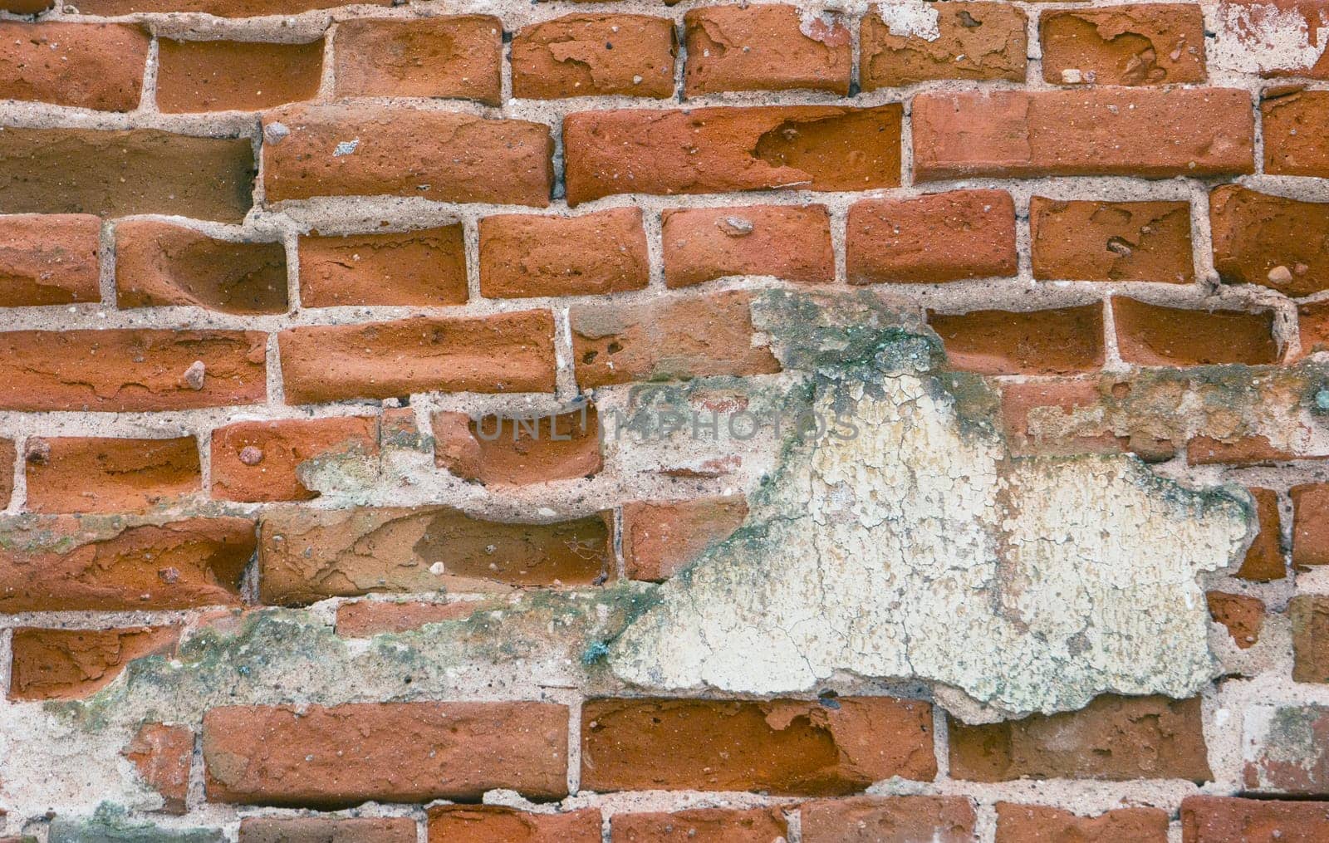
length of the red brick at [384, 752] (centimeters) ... 25
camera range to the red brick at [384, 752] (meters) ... 1.04
